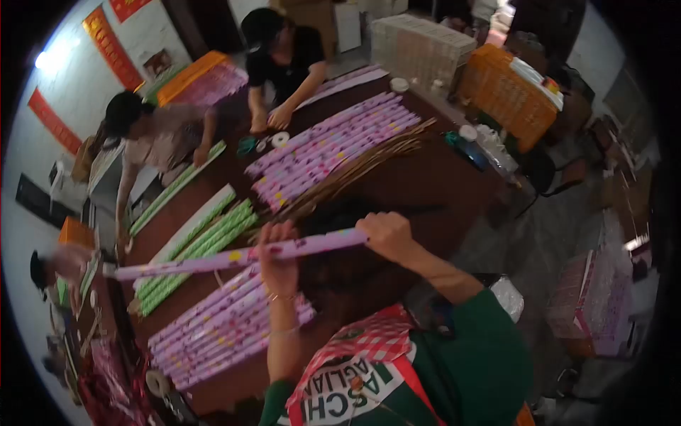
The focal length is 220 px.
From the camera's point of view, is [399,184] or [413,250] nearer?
[413,250]

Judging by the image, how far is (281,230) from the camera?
0.403m

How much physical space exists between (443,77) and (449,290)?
1.305 meters

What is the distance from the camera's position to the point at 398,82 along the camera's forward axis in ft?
2.960

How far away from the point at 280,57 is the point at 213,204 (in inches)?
29.75

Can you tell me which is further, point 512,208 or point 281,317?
point 512,208

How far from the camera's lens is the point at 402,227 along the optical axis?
1.221ft

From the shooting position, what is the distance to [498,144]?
0.830 m

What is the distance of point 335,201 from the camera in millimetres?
718

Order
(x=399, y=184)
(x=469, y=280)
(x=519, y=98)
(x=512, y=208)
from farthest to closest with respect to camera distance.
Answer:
(x=512, y=208), (x=519, y=98), (x=399, y=184), (x=469, y=280)

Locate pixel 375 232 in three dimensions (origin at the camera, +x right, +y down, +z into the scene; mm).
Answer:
(73, 27, 378)

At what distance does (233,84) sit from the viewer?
1.239 m

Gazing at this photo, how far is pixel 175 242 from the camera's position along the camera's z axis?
2.312 ft

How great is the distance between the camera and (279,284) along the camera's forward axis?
14.66 inches

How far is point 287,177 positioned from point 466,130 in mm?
796

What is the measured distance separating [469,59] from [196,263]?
5.409 ft

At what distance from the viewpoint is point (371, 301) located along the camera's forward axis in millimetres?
617

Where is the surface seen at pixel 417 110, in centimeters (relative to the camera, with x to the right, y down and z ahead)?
(38.3, -48.7, 85.4)

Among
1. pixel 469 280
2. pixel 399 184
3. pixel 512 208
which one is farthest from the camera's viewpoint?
pixel 512 208

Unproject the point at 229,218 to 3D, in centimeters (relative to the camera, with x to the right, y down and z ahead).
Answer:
(-37.2, 0.6, 71.4)

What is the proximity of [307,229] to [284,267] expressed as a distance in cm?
32.5

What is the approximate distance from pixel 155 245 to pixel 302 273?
69.2 centimetres

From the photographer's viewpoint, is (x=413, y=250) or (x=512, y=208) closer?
(x=413, y=250)
